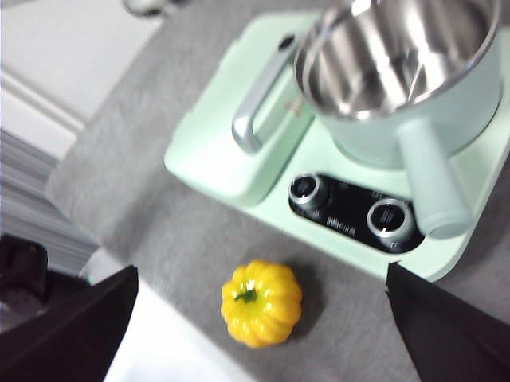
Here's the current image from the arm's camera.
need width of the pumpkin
8.0 cm.
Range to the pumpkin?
33.6 cm.
